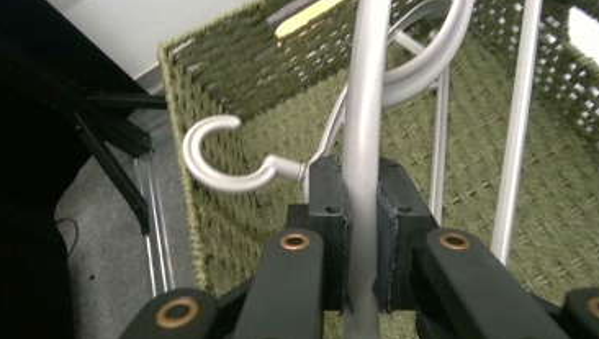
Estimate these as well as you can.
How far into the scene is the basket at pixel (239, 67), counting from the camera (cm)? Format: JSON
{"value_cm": 33.4}
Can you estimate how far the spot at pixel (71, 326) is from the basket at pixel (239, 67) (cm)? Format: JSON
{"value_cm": 110.5}
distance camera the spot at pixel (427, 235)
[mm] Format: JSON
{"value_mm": 75}
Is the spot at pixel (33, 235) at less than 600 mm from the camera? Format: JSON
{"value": false}
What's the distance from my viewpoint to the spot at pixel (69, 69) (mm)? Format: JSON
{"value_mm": 1060}
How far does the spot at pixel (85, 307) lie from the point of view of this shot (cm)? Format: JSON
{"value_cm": 112.2}
